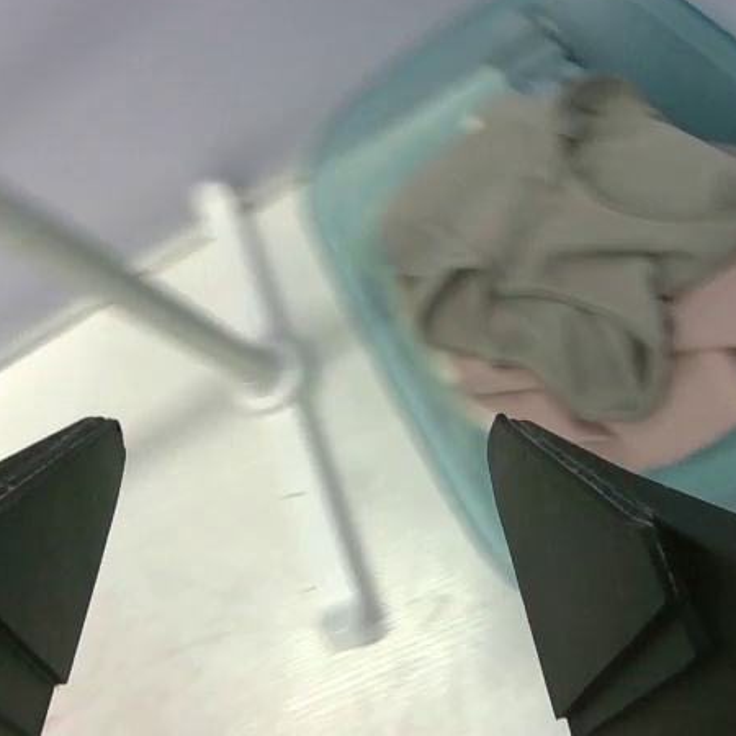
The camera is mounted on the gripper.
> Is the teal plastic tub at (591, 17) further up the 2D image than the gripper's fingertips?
Yes
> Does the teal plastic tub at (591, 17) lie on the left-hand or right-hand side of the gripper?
Right
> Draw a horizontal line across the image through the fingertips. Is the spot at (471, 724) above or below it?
Below
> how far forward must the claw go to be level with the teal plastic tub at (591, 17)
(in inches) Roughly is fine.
13 inches
